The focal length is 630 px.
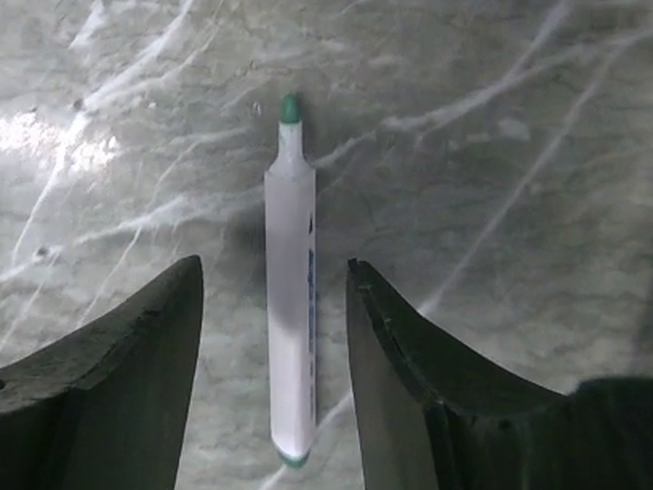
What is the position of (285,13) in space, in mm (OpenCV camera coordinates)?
(-10, -54, 142)

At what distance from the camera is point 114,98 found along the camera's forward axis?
0.478 ft

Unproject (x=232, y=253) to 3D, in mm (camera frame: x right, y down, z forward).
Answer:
(-25, 2, 168)

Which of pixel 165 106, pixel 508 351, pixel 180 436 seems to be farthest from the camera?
pixel 508 351

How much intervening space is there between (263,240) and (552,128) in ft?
0.265

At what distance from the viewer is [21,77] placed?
14.1 centimetres

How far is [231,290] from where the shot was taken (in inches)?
6.84

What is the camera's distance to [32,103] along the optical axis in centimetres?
14.4

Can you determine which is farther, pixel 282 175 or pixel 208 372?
pixel 208 372

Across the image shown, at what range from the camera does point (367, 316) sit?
0.108 metres

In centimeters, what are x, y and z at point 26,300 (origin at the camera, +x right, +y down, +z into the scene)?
(-8.2, 1.5, 16.8)

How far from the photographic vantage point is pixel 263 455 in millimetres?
202

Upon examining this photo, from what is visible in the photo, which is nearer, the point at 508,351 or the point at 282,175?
the point at 282,175

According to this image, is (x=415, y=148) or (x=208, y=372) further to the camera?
(x=208, y=372)

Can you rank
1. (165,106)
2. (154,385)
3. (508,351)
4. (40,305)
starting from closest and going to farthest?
(154,385), (165,106), (40,305), (508,351)

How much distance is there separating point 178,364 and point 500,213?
0.096 metres

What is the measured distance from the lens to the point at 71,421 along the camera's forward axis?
0.066 meters

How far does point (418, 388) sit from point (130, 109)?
0.104 m

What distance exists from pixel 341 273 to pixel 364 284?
0.051m

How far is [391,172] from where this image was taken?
0.535ft

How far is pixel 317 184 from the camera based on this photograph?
0.163 metres

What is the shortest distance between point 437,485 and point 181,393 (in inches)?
3.17

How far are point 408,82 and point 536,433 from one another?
0.407ft
